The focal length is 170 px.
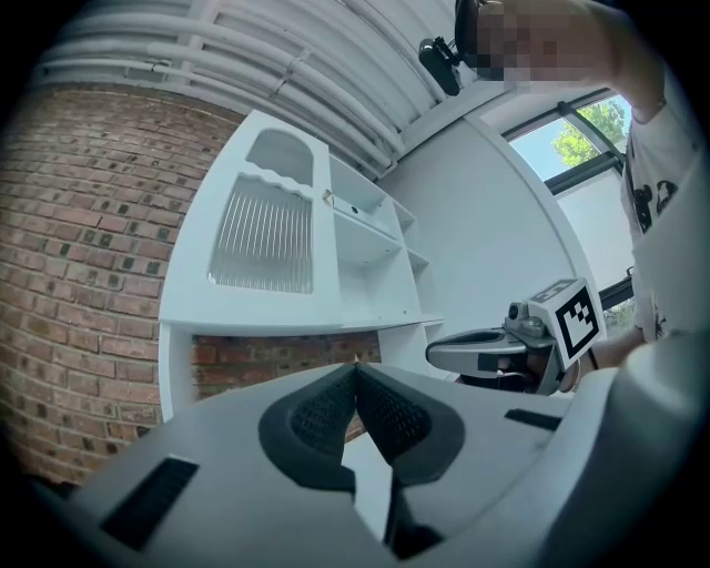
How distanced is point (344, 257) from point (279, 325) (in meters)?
0.53

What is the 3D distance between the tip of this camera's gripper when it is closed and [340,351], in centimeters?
68.7

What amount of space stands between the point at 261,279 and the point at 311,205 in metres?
0.23

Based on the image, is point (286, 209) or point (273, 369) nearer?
point (286, 209)

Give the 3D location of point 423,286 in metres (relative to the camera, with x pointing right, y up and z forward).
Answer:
(0.396, -0.033, 0.941)

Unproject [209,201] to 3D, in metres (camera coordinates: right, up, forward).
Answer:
(-0.262, 0.143, 0.226)

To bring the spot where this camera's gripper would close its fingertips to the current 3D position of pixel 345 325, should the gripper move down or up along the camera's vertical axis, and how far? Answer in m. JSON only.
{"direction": "down", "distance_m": 0.051}

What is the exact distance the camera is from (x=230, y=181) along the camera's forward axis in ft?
0.86

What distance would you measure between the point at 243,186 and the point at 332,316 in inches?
13.11

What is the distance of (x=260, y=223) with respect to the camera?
0.30m

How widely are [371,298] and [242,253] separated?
652 mm

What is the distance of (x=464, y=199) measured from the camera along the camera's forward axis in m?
0.93

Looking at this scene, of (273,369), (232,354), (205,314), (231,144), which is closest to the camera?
(205,314)

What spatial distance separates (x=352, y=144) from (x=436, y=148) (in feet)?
2.31

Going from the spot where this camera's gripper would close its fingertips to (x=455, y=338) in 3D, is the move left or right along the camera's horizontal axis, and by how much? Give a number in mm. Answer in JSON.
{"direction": "right", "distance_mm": 122}

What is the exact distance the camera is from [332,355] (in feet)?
2.30

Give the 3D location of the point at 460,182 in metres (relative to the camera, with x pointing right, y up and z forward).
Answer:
(0.728, 0.684, 0.947)

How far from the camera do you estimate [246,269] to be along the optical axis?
25.8 centimetres

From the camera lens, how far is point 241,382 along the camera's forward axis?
1.408ft

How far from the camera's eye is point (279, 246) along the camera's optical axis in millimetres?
312

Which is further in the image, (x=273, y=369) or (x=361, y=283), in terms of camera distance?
(x=361, y=283)

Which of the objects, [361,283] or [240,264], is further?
[361,283]

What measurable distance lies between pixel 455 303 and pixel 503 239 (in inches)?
18.38

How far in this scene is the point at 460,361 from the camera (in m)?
0.16

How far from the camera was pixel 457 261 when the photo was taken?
36.36 inches

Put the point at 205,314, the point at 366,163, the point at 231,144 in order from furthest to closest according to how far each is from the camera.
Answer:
the point at 366,163 > the point at 231,144 > the point at 205,314

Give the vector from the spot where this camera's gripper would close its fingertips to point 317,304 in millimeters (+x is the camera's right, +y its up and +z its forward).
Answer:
(-81, 8, 208)
